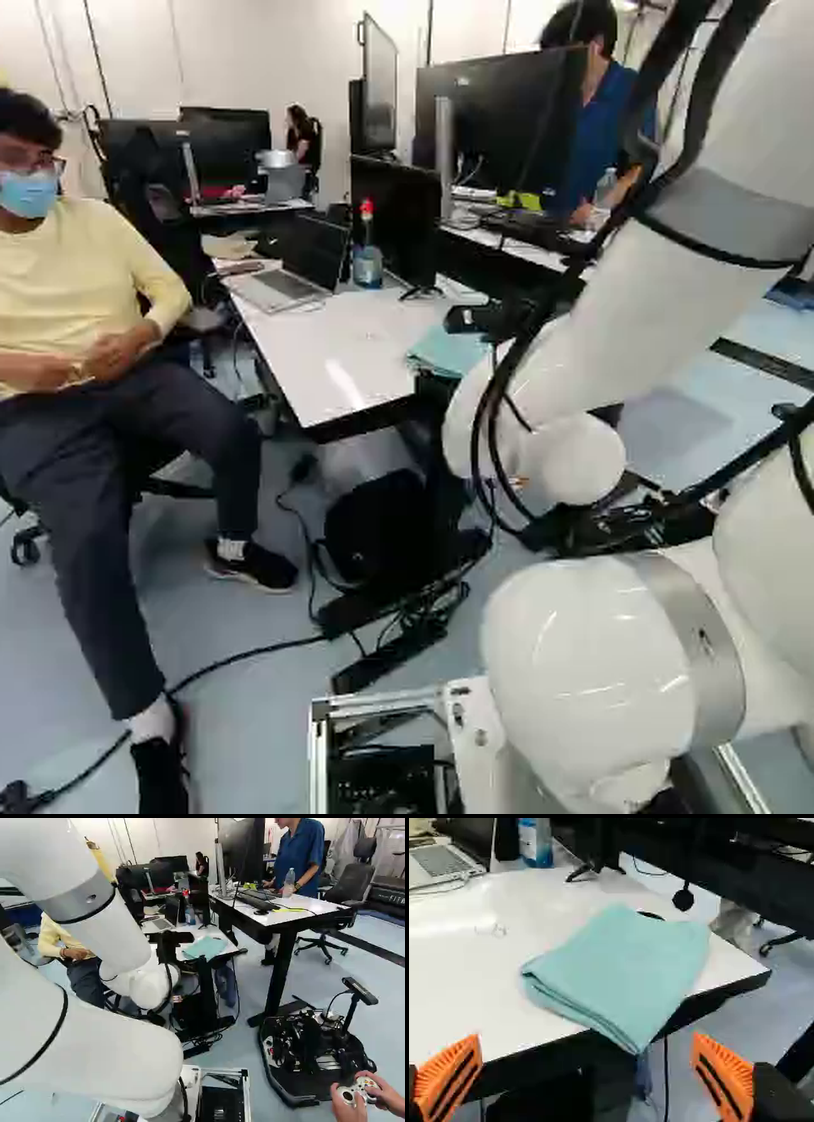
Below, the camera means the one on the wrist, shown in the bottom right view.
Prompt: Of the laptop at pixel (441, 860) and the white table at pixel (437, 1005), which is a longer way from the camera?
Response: The laptop.

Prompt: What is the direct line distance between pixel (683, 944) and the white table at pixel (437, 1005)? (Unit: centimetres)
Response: 34.0 centimetres.

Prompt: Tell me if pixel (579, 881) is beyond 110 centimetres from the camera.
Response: No.

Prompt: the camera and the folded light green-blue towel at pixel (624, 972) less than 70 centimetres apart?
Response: Yes.

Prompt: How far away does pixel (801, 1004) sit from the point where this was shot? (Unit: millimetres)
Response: 1525 millimetres.

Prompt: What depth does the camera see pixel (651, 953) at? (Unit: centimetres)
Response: 39.4 centimetres.

